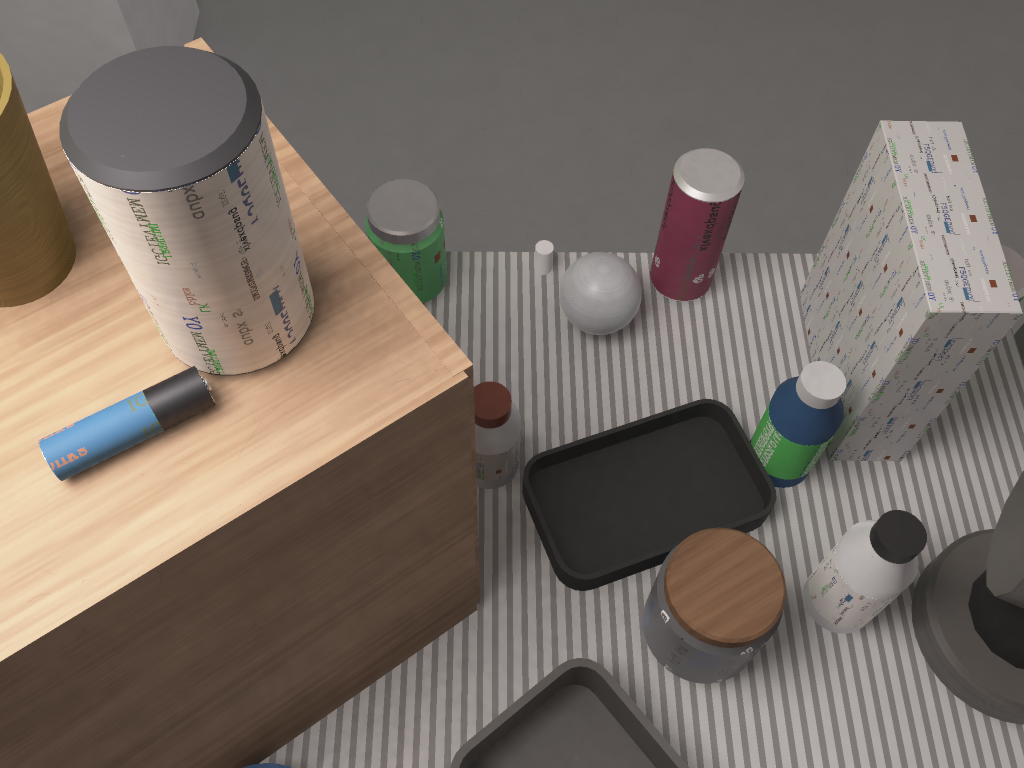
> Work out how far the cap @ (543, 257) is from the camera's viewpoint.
819 millimetres
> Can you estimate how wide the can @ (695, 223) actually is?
51 millimetres
